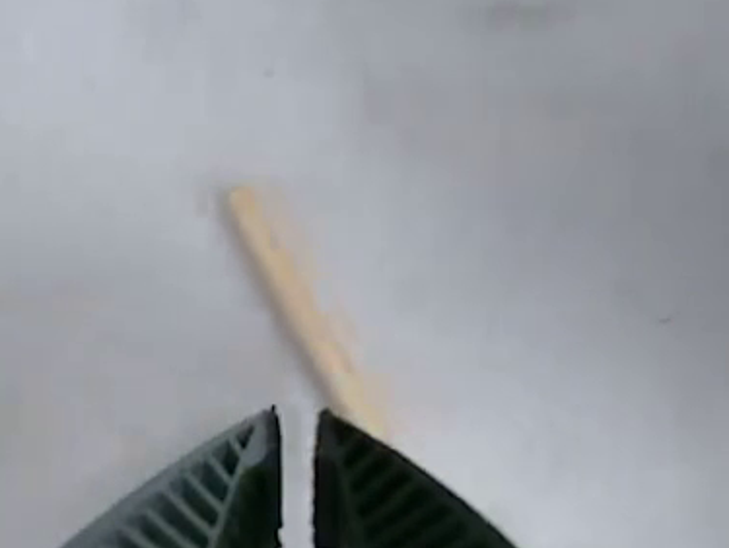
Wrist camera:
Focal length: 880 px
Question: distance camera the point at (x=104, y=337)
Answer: 13.0 cm

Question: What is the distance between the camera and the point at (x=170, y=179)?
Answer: 12.4 cm

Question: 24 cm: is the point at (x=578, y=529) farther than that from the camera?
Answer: No

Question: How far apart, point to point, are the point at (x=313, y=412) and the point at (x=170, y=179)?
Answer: 4.1 cm

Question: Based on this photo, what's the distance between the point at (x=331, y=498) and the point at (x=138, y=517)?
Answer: 2.6 cm

